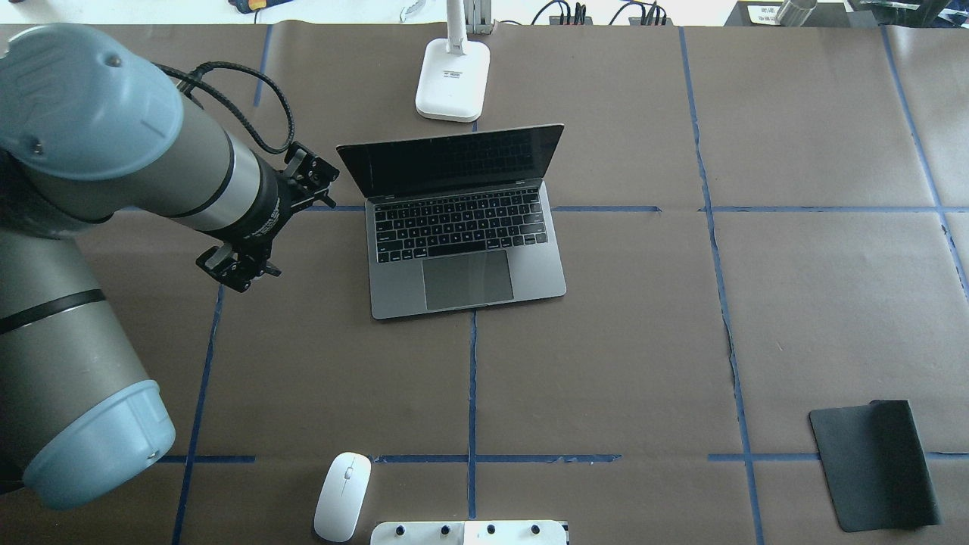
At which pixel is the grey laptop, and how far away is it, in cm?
(413, 191), 89.5 cm
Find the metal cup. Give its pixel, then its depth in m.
(795, 13), 1.079 m
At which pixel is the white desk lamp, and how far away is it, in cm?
(452, 83), 96.5 cm
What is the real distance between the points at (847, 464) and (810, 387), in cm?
11.3
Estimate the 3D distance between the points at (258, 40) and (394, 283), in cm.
58.2
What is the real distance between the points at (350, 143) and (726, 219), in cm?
65.6
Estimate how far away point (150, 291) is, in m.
0.84
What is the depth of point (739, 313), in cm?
83.0
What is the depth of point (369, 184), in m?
0.90
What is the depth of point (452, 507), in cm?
73.5
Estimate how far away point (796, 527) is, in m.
0.73
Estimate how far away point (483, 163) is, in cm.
90.0
